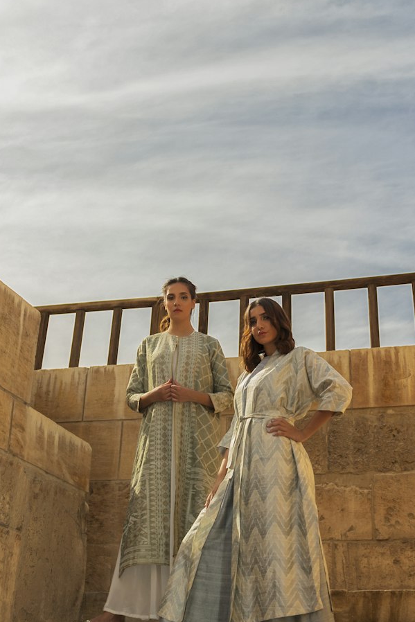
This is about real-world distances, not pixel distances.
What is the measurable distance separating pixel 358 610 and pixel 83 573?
63.6 inches

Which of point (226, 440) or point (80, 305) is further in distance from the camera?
point (80, 305)

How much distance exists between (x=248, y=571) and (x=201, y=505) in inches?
28.9

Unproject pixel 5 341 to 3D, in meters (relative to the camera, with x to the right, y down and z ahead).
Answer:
(-0.87, 0.13, 3.67)

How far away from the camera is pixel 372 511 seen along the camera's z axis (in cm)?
489

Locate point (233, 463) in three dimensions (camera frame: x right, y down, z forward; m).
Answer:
(0.10, 0.62, 3.44)

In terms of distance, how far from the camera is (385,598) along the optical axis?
356 centimetres

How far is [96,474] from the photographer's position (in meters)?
5.20

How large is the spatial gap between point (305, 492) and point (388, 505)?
5.64 feet

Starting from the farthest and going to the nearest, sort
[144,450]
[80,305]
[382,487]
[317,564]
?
[80,305], [382,487], [144,450], [317,564]

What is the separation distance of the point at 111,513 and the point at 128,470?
274mm

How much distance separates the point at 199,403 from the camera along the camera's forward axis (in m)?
4.04

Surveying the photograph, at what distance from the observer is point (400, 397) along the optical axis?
16.5ft

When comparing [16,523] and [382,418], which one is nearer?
[16,523]

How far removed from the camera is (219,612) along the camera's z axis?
10.5 ft

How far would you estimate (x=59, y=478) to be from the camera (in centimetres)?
430

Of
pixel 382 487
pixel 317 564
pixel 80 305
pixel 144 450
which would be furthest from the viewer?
pixel 80 305

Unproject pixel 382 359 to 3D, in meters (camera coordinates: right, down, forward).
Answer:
(1.07, 0.30, 5.13)

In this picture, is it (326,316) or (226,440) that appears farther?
(326,316)

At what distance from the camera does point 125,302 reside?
227 inches

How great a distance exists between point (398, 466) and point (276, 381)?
5.79 feet

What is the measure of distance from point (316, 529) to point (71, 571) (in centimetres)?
159

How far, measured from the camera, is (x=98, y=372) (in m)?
5.53
